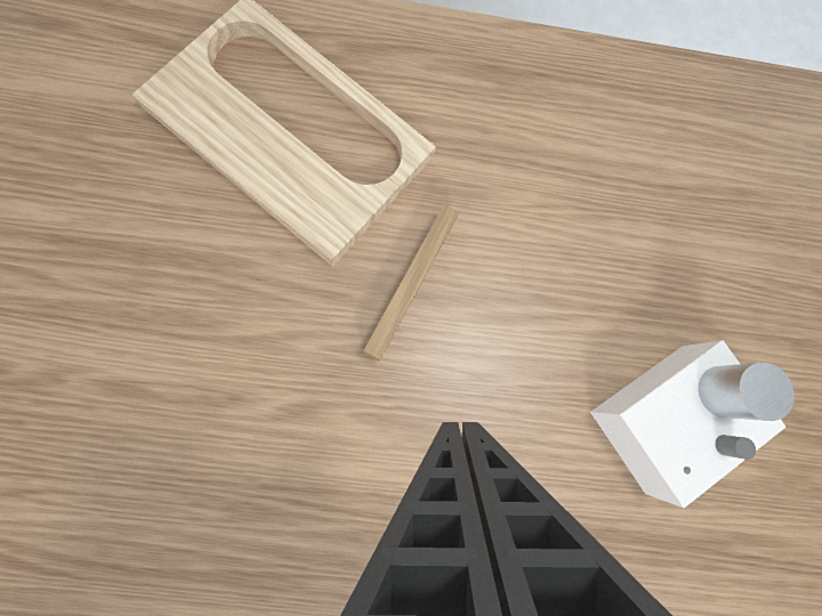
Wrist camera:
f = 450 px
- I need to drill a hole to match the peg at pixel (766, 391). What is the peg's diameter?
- 0.029 m.
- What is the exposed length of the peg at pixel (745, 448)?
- 0.014 m.
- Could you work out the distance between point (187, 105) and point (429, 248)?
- 0.177 m.
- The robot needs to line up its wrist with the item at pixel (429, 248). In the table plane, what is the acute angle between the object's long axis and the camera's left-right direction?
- 62°.
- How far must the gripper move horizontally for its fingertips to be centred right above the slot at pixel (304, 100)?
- 0.209 m.
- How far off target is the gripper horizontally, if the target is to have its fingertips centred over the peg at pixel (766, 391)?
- 0.174 m.
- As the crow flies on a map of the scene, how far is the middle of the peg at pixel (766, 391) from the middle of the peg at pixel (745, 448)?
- 0.029 m.
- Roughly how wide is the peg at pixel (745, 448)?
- 0.011 m.
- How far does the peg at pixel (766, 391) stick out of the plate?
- 0.029 m.
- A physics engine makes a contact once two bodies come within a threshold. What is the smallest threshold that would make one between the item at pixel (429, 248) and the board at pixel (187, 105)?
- 0.030 m.
